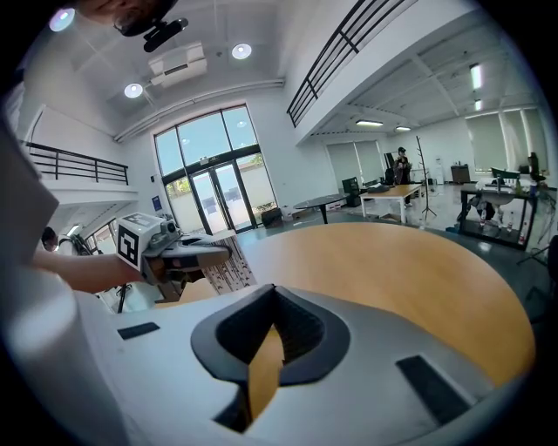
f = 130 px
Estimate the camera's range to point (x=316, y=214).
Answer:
Approximately 386.2 centimeters.
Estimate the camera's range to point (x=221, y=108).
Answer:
Approximately 339.5 centimeters.
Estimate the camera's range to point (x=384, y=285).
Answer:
Approximately 20.4 centimeters.
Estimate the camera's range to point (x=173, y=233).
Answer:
Approximately 19.5 centimeters.
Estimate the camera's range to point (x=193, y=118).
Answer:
Approximately 329.8 centimeters.
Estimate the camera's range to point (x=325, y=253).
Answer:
Approximately 40.1 centimeters.
